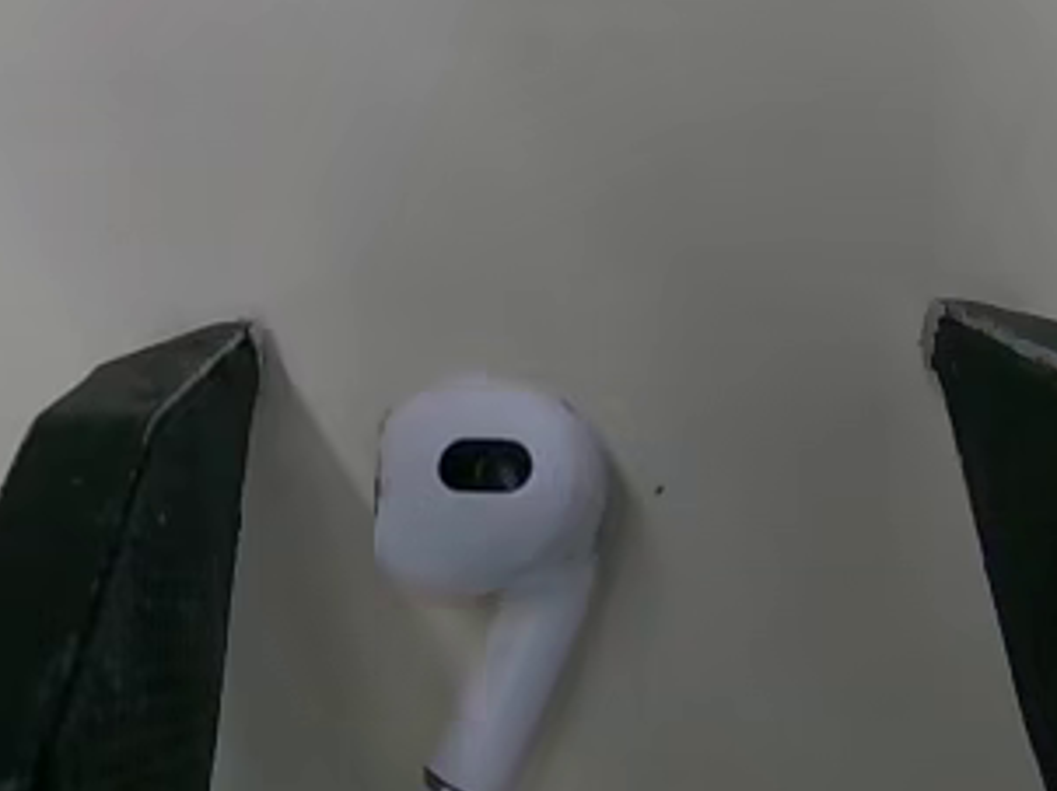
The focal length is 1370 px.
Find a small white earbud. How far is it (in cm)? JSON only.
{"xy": [488, 512], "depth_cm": 10.3}
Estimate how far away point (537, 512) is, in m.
0.103
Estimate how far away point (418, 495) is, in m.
0.103
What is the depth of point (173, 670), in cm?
8.3
